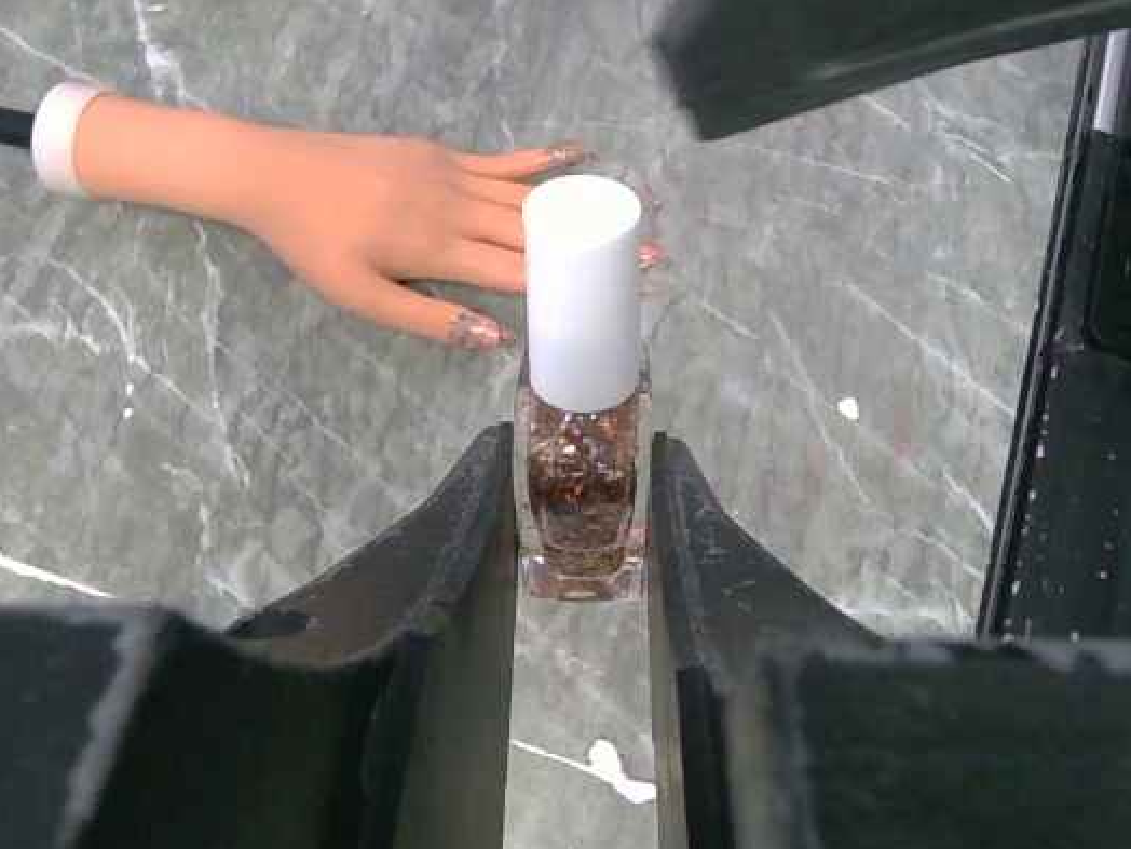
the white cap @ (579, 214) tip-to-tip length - 3.2 centimetres
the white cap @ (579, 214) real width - 1.4 centimetres
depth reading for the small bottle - 12.9 centimetres
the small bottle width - 1.8 centimetres
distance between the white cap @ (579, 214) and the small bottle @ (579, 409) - 2.8 centimetres
